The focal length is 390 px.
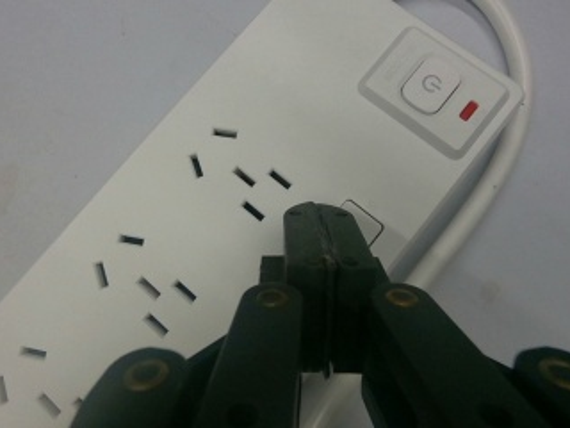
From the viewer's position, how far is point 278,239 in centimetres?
11.6

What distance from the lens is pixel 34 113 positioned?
0.158m

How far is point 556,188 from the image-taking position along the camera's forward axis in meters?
0.137

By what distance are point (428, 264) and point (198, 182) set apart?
0.077m

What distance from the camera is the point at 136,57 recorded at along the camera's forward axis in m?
0.159

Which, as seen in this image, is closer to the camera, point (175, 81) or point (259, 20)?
point (259, 20)

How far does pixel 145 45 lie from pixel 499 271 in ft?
0.532

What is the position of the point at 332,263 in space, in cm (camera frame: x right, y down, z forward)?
(0.9, 1.0, 7.7)

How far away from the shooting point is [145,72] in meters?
0.158

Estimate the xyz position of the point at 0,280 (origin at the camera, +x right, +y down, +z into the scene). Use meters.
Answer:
(-0.109, 0.026, 0.146)

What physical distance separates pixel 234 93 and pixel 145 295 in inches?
2.74

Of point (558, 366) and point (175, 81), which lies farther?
point (175, 81)

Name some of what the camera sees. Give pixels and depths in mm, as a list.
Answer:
- switch [431,88]: 118 mm

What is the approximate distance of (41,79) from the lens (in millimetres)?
161

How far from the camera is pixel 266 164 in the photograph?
12.1 centimetres

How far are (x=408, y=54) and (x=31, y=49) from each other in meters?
0.156

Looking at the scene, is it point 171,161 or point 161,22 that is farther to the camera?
point 161,22

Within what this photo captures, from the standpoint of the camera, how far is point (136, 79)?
0.158 meters
